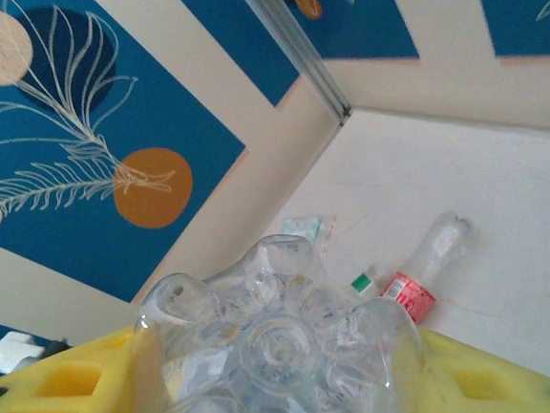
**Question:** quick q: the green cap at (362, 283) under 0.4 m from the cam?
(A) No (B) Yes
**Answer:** A

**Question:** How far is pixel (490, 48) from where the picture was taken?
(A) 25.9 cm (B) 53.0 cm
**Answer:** B

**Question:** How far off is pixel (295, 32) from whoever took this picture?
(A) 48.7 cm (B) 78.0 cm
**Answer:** B

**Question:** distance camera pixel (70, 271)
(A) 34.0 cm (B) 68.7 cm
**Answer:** B

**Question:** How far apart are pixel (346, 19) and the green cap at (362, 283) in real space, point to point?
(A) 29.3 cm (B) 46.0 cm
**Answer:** B

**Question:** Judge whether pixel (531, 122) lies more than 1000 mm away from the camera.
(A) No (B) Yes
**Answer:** A

